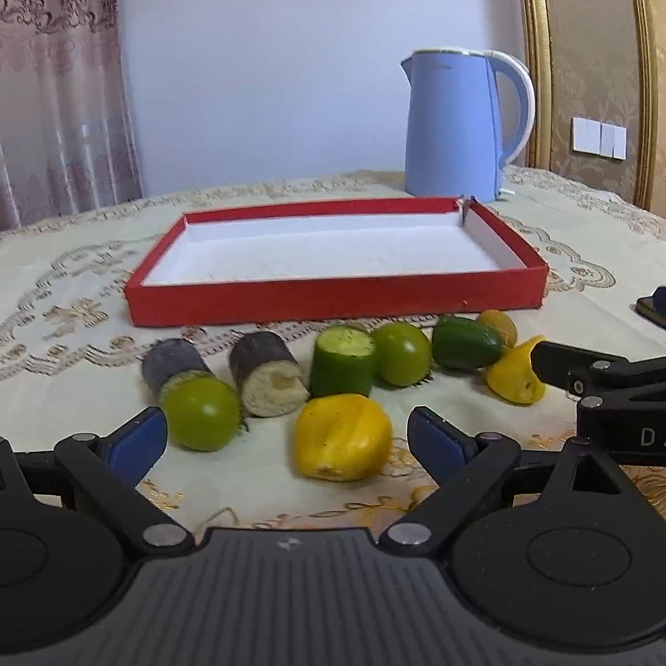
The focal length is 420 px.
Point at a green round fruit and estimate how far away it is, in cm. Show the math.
Location: (401, 345)
Edge pixels: (399, 321), (408, 385)
Size in the image = sqrt((408 - 399)^2 + (385 - 321)^2) = 65 px
True size ≈ 3.4 cm
Depth = focal length * true size / size in the image = 420 * 3.4 / 65 = 22.0 cm
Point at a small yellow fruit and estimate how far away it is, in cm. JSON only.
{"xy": [513, 378], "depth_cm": 18.9}
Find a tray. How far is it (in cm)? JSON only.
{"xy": [364, 257], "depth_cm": 37.5}
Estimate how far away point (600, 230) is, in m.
0.44
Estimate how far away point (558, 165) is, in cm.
86.5
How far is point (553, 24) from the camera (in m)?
0.69
